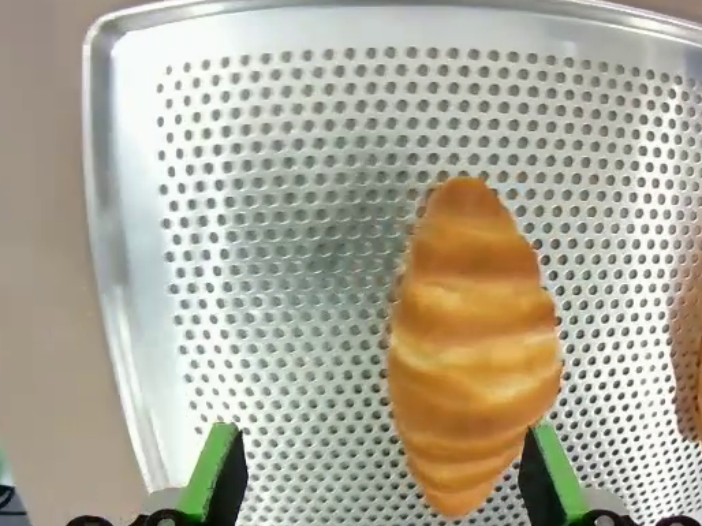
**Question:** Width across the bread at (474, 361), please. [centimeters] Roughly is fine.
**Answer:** 6

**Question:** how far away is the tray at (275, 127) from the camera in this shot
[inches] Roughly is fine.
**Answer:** 7

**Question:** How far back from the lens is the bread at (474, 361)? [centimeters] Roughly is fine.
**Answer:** 16

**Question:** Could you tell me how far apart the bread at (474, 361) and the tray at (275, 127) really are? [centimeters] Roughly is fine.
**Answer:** 11

